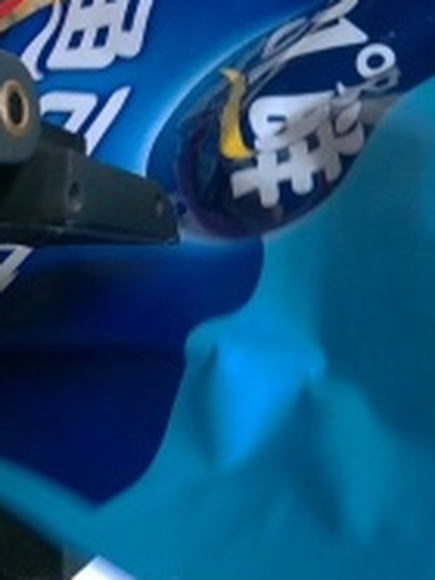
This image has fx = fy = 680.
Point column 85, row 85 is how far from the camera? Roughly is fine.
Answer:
I'd estimate 156 mm.
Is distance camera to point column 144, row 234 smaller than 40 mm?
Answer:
No
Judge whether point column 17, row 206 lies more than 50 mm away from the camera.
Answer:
Yes
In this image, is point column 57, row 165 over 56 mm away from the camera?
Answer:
Yes
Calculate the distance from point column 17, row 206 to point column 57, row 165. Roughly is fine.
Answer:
6 mm or so.
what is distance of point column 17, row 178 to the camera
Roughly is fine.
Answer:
Approximately 74 mm.
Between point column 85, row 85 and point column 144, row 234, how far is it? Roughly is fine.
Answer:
Just about 79 mm.
